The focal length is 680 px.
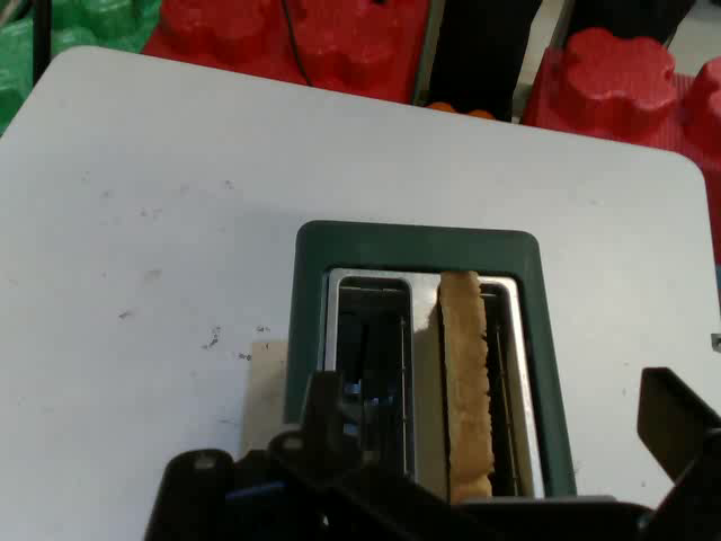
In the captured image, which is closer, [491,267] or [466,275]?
[466,275]

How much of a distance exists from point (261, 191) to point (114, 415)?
214 mm

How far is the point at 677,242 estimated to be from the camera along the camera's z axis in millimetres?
563

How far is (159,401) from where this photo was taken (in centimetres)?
45.7

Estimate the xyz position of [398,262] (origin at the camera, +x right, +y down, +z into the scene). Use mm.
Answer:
(19, -4, 340)

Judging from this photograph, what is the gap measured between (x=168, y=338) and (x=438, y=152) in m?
0.283

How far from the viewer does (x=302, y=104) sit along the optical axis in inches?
24.74

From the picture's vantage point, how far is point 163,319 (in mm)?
492

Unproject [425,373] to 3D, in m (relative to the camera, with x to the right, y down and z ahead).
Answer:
(0.029, 0.047, 0.307)

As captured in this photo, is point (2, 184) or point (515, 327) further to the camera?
point (2, 184)

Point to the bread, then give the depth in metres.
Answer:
(462, 361), 0.255 metres

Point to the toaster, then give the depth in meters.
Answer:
(417, 241), 0.348 meters

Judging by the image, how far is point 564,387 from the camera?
0.483 meters

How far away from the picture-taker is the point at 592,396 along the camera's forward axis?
48.0 centimetres

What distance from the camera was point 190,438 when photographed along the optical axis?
444 mm

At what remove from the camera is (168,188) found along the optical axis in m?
0.561

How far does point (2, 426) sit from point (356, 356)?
0.238 m

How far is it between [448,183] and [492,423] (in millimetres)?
298

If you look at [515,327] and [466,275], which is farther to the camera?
[515,327]
